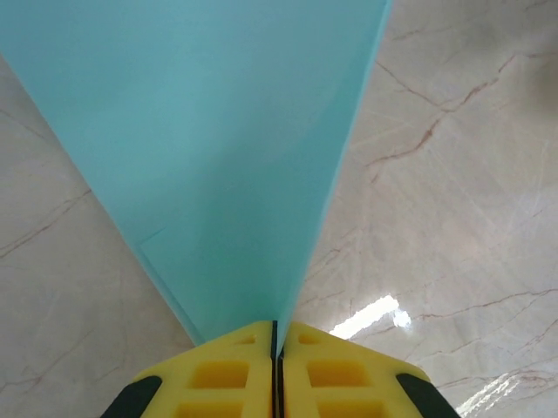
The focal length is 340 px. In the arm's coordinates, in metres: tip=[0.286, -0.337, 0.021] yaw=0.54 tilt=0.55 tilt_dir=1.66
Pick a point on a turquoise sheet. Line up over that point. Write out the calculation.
Turquoise sheet: at (202, 113)
Where the gripper would land: (273, 335)
Gap right in the image ≈ -0.020 m
Gap up in the image ≈ 0.061 m
Image right, in the arm's axes = (cos(yaw), sin(yaw)) = (cos(0.54), sin(0.54)) = (0.858, 0.514)
Image up, in the arm's axes = (-sin(yaw), cos(yaw)) = (-0.514, 0.858)
Move = gap right × image right + gap up × image up = -0.020 × (0.858, 0.514) + 0.061 × (-0.514, 0.858) = (-0.049, 0.042) m
Goal = tip + move = (0.286, -0.337) + (-0.049, 0.042) = (0.237, -0.295) m
Length of the move = √((-0.049)² + 0.042²) = 0.065 m
Lined up before the move (within 0.02 m)? 0.065 ≥ 0.02, so no
